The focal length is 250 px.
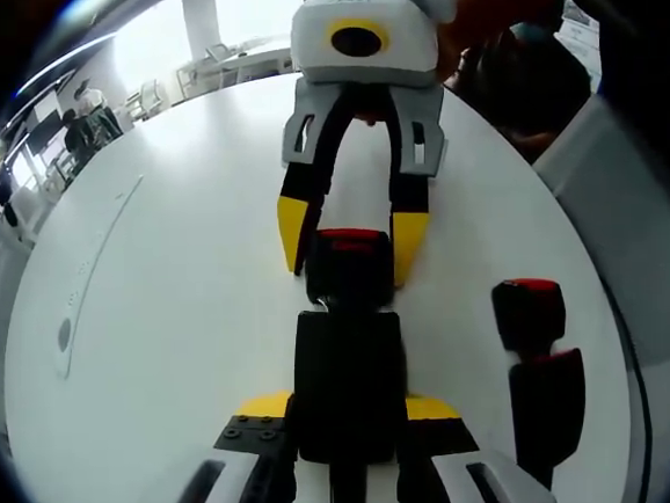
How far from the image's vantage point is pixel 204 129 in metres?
0.347

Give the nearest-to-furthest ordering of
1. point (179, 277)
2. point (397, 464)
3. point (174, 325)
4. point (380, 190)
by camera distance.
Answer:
point (397, 464) < point (174, 325) < point (179, 277) < point (380, 190)

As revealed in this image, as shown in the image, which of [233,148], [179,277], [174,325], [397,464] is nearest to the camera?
[397,464]

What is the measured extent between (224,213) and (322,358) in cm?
16.8

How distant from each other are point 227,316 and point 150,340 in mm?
75

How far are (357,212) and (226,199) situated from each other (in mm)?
128

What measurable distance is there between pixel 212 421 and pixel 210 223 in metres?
0.164

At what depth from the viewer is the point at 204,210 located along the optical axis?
21.6 cm

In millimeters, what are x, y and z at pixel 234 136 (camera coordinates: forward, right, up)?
(306, -144, 169)

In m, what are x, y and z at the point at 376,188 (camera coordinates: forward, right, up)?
(0.215, 0.037, 0.057)

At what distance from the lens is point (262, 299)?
15.8 centimetres

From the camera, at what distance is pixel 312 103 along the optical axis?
0.447 ft

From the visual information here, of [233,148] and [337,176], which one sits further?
[233,148]

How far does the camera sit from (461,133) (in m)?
0.284

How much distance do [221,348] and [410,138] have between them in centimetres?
17.5

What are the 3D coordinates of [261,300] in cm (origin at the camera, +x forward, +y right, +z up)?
(15.8, -5.0, -3.2)

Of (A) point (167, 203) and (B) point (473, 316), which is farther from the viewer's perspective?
(A) point (167, 203)

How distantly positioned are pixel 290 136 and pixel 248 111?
308 mm

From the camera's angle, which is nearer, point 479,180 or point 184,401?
point 184,401

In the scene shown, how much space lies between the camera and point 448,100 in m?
0.372

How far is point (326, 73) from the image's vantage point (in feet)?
0.392

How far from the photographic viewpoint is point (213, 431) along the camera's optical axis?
0.349 feet

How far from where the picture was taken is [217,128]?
0.338m
